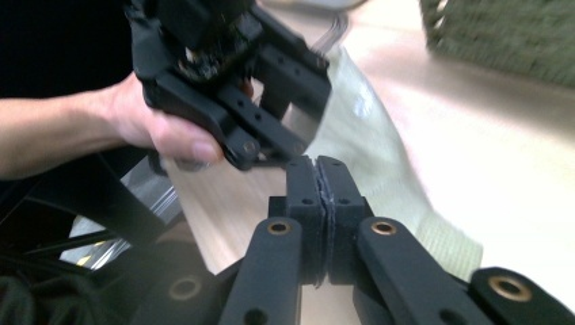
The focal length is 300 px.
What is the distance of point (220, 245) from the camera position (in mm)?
192

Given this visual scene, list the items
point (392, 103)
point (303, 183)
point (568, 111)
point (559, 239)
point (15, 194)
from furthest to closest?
point (15, 194)
point (392, 103)
point (568, 111)
point (559, 239)
point (303, 183)

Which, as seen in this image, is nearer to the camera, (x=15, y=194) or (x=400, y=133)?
(x=400, y=133)

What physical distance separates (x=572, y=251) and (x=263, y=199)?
0.149 meters

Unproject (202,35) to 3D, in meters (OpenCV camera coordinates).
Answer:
(-0.036, -0.054, 0.127)

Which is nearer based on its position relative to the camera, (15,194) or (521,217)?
(521,217)

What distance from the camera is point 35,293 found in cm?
24.9

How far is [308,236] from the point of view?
0.254 ft

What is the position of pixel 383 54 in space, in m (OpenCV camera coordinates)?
(0.070, -0.078, 0.215)

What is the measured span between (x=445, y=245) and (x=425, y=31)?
0.137 meters

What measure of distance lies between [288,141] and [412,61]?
11.8 cm

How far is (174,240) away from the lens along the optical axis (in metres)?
0.328

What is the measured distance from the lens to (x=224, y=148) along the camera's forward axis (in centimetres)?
13.6

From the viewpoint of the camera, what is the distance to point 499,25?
141 millimetres

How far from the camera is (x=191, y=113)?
130mm

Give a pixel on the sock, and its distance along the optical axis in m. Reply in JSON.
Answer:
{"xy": [380, 168], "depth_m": 0.124}

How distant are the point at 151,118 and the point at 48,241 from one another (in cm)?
160.6

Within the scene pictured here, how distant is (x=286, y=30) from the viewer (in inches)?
6.34
